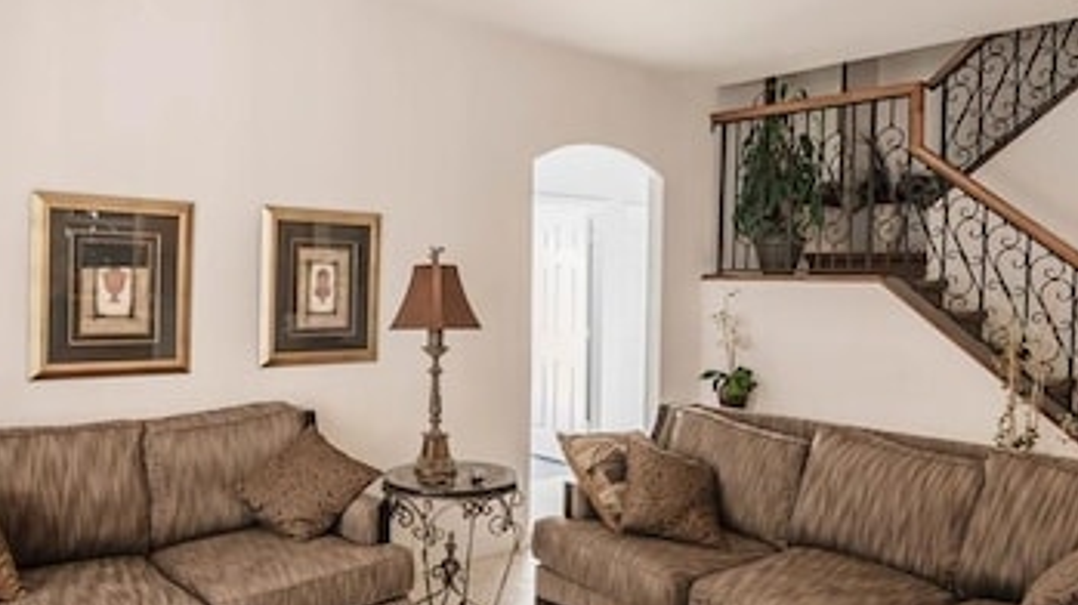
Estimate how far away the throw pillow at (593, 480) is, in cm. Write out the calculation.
Edges: (610, 433), (610, 529)
Physical span: about 37.8 cm
Span in the image = 529 - 433 = 96 px
Focal length: about 950 px
Distance = focal length * physical span / span in the image = 950 * 37.8 / 96 = 374.1 cm
